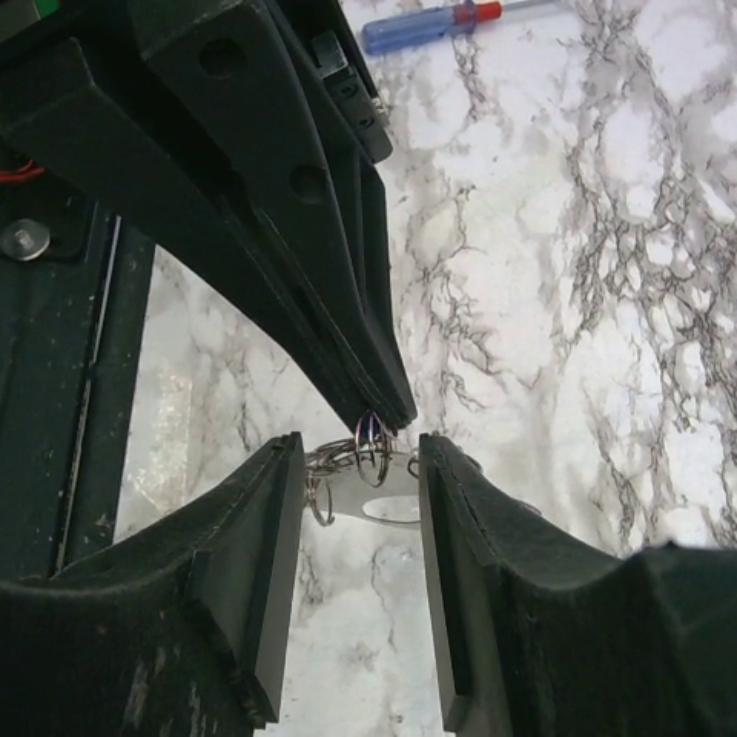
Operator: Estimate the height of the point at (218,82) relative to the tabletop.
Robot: 10.8 in
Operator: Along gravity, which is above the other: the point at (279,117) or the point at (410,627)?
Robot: the point at (279,117)
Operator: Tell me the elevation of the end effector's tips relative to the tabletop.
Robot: 8.4 in
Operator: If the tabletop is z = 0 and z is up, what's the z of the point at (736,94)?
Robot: 0.0 in
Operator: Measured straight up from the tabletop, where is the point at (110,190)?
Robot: 10.0 in
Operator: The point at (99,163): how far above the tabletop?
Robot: 10.3 in
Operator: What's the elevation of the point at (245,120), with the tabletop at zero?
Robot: 10.5 in
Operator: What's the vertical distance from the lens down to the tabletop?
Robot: 14.2 in
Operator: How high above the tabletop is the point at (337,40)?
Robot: 9.7 in
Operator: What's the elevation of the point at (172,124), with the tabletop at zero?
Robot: 10.2 in
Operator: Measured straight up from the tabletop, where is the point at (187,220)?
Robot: 9.7 in
